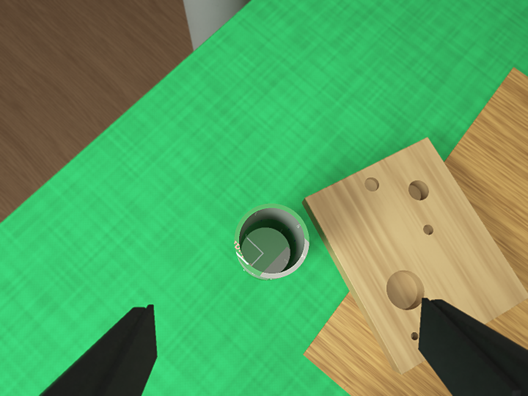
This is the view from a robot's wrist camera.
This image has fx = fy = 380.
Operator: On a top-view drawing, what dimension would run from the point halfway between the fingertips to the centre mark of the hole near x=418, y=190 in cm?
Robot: 13.9
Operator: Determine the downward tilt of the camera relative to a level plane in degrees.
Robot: 76
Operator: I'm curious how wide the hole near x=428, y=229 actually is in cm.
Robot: 0.7
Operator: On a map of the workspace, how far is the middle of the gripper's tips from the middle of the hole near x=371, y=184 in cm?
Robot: 11.6
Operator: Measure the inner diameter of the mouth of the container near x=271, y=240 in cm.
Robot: 3.7
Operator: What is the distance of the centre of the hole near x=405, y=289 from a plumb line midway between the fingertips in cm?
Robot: 9.7
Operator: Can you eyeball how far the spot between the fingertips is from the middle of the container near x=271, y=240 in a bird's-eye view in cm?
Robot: 3.8
